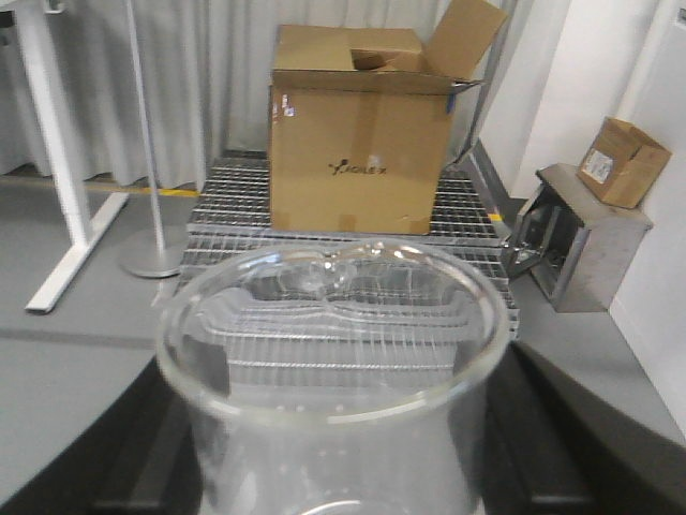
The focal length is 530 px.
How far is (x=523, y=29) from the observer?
78.34 inches

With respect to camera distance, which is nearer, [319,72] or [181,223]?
[319,72]

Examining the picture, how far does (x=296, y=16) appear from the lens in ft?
6.27

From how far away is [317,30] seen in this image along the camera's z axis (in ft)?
6.05

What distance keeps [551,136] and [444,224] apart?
61.5cm

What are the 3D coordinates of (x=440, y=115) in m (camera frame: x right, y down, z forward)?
(0.265, -0.337, 1.444)

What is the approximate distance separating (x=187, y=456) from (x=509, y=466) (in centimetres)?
5.6

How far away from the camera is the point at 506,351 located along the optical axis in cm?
10.9

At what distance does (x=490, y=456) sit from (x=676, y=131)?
5.658ft

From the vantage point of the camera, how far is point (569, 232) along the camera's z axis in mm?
1791

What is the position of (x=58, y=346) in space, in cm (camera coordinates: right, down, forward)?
(-77.8, 29.3, 146.2)

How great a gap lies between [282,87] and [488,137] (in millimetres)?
1373

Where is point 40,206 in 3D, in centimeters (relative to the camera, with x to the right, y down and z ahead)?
(-114.0, -12.3, 201.5)

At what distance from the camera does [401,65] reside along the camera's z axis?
177.8 centimetres

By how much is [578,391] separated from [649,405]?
1641 millimetres

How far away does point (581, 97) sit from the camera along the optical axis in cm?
190.4

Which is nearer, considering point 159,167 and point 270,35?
point 270,35

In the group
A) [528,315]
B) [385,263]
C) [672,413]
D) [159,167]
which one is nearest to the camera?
[385,263]

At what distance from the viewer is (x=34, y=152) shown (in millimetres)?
2084

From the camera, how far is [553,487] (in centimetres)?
8.1

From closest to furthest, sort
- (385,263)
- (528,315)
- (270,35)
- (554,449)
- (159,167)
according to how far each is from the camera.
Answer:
1. (554,449)
2. (385,263)
3. (528,315)
4. (270,35)
5. (159,167)

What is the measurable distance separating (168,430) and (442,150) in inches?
57.28
